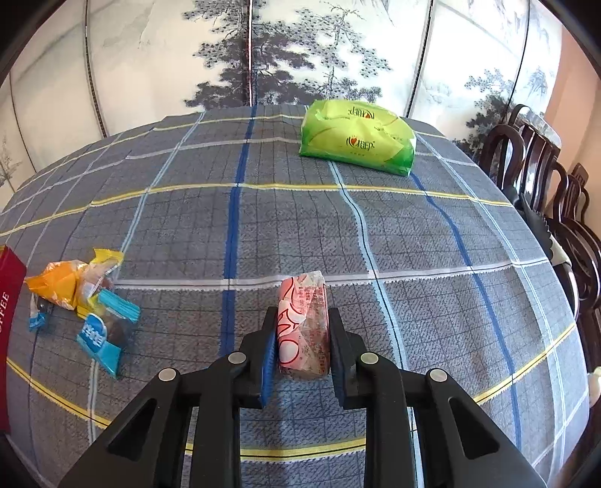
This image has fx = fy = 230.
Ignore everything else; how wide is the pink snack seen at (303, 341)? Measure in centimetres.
2.3 centimetres.
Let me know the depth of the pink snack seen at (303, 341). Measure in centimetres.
9.7 centimetres.
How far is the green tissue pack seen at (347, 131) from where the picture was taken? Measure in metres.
0.224 metres.
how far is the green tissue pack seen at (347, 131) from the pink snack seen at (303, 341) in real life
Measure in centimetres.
22.1 centimetres.
